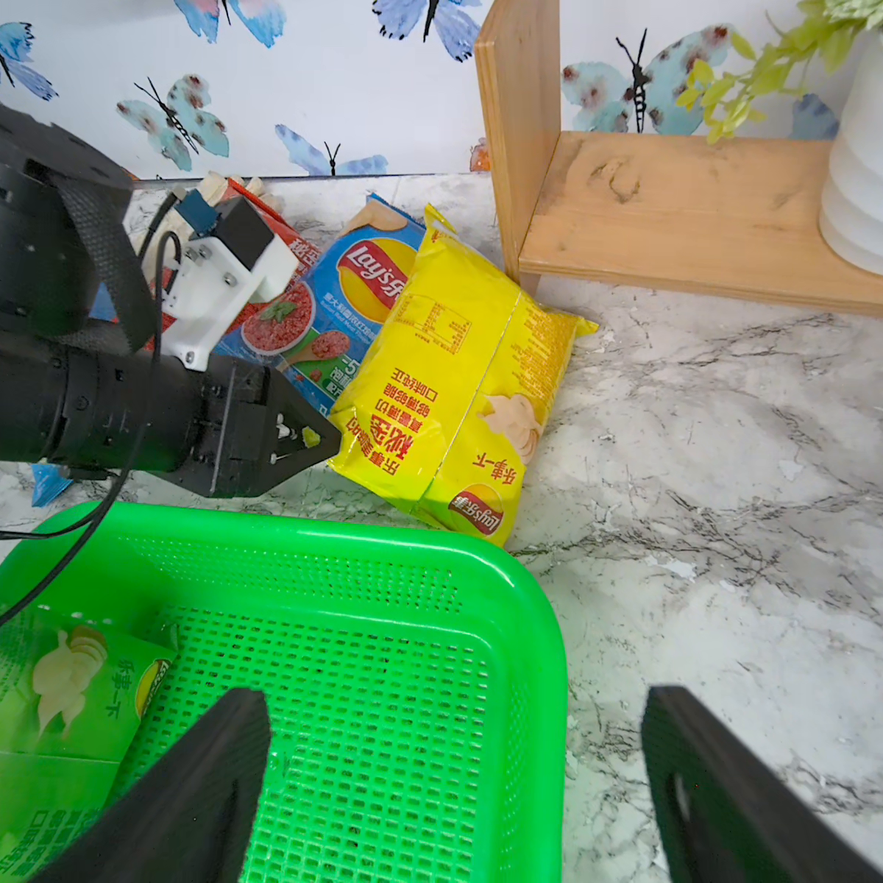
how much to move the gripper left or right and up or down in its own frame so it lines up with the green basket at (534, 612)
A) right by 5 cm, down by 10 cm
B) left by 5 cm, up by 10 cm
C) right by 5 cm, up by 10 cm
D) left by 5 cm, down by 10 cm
A

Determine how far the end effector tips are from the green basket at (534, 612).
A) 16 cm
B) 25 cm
A

